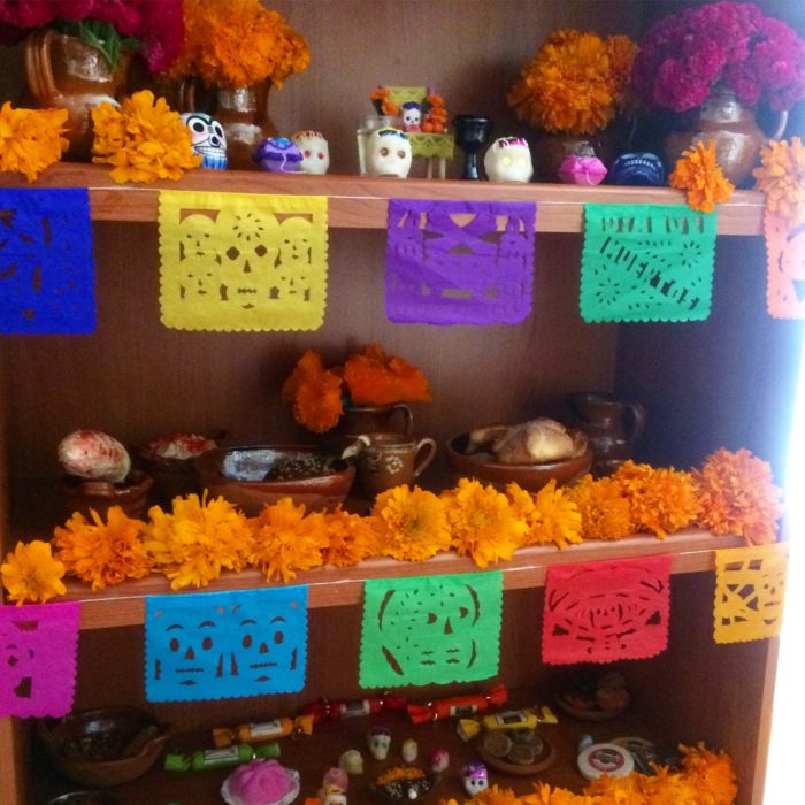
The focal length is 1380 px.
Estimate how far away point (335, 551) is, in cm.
125.6
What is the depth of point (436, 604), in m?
1.286
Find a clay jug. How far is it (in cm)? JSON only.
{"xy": [71, 83], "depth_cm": 114.9}
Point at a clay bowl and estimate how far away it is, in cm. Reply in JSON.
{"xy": [286, 472], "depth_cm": 132.9}
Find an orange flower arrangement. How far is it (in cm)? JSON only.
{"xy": [574, 82], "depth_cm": 135.5}
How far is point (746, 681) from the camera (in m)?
1.437
